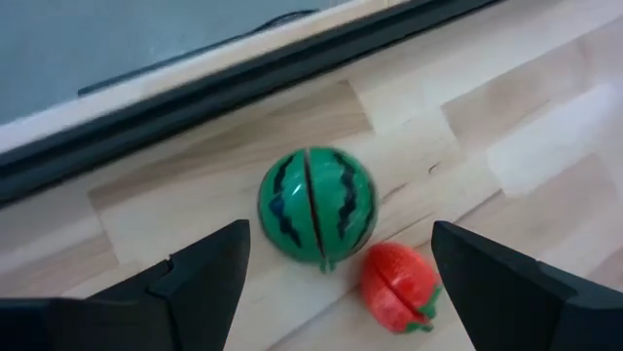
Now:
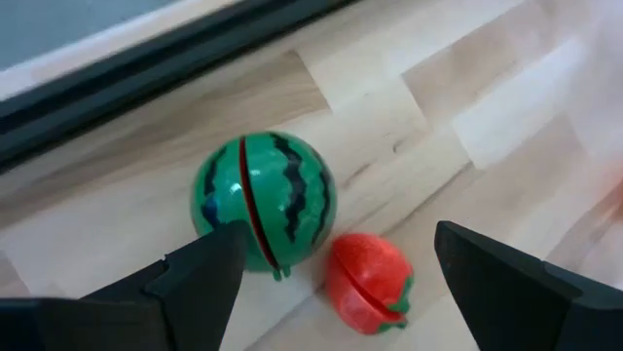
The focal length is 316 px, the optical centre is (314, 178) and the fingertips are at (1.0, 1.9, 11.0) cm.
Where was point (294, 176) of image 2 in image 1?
[348, 183]
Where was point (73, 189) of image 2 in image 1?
[164, 180]
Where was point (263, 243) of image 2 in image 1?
[317, 235]
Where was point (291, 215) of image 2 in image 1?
[343, 215]
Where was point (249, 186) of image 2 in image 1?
[311, 188]
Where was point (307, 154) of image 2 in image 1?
[357, 167]
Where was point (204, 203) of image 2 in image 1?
[273, 199]
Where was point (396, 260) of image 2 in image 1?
[426, 270]
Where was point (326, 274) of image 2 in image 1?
[361, 276]
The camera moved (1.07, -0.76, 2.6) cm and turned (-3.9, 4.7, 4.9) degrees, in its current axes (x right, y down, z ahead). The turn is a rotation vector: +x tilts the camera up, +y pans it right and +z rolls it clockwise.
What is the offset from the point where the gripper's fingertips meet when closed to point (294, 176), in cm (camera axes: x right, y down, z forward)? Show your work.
In image 1: (348, 183)
Lens distortion: small
With the camera's turn undone = (348, 183) rotated by (3.9, -4.7, -4.9) degrees = (321, 160)
Disparity in x = 321 - 294 = 27 px
Pixels from centre = 321 - 314 = 7 px
Depth = (focal length * move right - pixels from centre * move ahead) / disparity = (316 * 1.07 - 7 * 2.6) / 27 = (338.12 - 18.2) / 27 = 319.92 / 27 = 11.8 cm
Right of the camera = (x - centre x) * depth / focal length = (294 - 314) * 11.8 / 316 = -0.7 cm
Down from the camera = (y - centre y) * depth / focal length = (176 - 178) * 11.8 / 316 = -0.1 cm
Offset = (right, down, depth) - fingertips = (-0.7, -0.1, 11.8) - (1.0, 1.9, 11.0) = (-1.7, -2.0, 0.8) cm
If I closed now, would that point be between the fingertips? no
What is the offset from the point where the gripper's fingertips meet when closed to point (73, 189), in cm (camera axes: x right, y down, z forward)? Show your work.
In image 1: (164, 180)
Lens distortion: small
With the camera's turn undone = (164, 180) rotated by (3.9, -4.7, -4.9) degrees = (131, 173)
Disparity in x = 131 - 73 = 58 px
Pixels from centre = 131 - 314 = -183 px
Depth = (focal length * move right - pixels from centre * move ahead) / disparity = (316 * 1.07 - (-183) * 2.6) / 58 = (338.12 - (-475.8)) / 58 = 813.92 / 58 = 14.0 cm
Right of the camera = (x - centre x) * depth / focal length = (73 - 314) * 14.0 / 316 = -10.7 cm
Down from the camera = (y - centre y) * depth / focal length = (189 - 178) * 14.0 / 316 = 0.5 cm
Offset = (right, down, depth) - fingertips = (-10.7, 0.5, 14.0) - (1.0, 1.9, 11.0) = (-11.7, -1.4, 3.0) cm
If I closed now, would that point be between the fingertips? no
